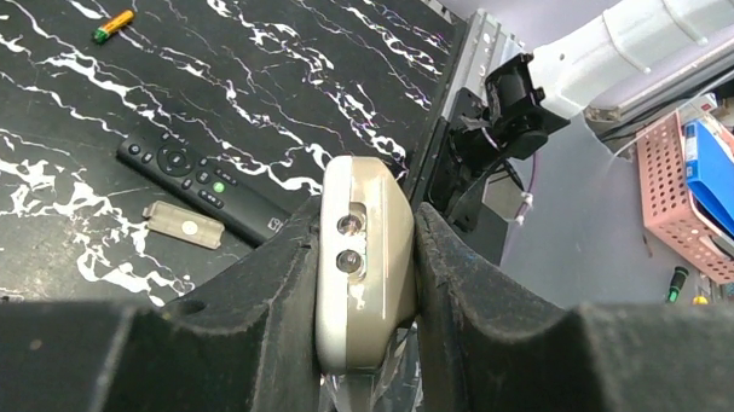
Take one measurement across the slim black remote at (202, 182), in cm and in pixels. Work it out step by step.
Real size ≈ 4.1 cm
Edges: (189, 203), (216, 161)
Size in pixels = √((216 - 189)² + (203 - 161)²) = 50 px
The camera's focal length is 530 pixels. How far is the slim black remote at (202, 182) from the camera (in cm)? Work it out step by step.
Depth = focal length × real size / size in pixels = 530 × 4.1 / 50 = 43.5 cm
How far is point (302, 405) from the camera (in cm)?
9.7
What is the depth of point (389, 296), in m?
0.106
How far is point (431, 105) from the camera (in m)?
0.648
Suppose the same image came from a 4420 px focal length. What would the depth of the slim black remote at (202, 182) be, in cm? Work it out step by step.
Depth = focal length × real size / size in pixels = 4420 × 4.1 / 50 = 362.4 cm
